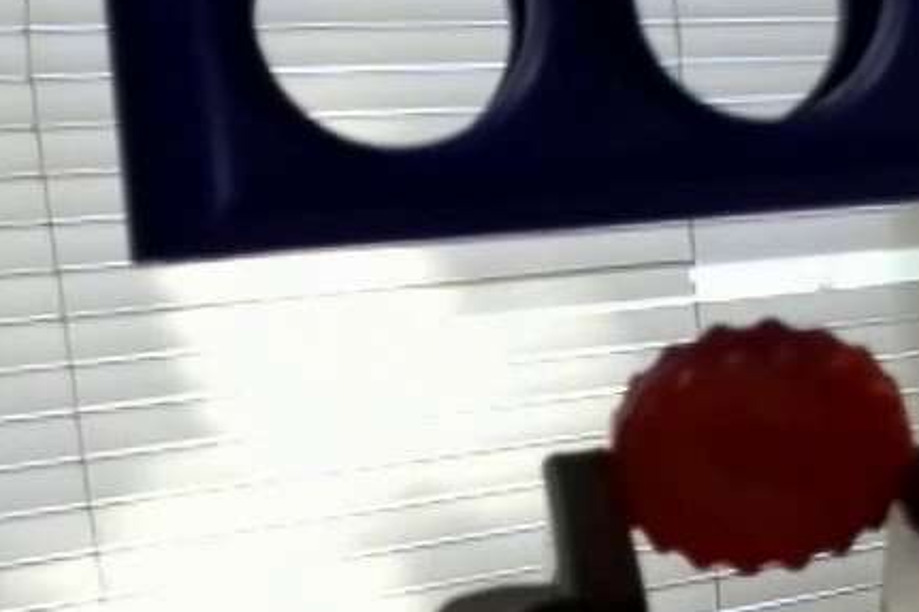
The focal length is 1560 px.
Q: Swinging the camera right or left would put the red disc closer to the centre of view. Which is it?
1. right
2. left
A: 1.
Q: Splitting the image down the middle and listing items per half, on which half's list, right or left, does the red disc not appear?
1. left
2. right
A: 1.
